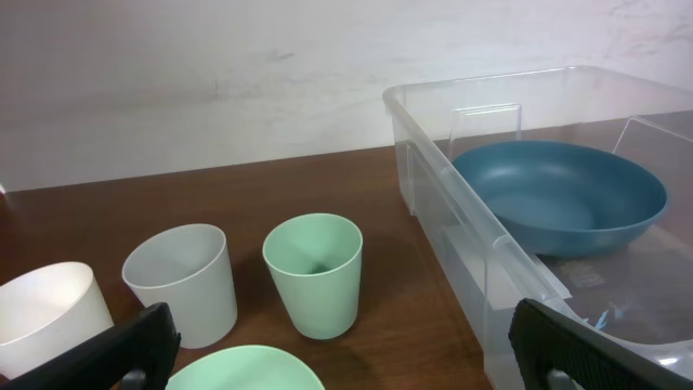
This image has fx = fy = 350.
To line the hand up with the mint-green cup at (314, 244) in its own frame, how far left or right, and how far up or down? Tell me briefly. It's 30 mm left and 105 mm down.
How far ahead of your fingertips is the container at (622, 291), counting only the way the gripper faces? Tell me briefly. Estimated 165 mm.
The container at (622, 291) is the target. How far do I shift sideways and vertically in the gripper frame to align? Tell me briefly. Move 239 mm right and 136 mm down.
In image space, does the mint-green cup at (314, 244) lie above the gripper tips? Yes.
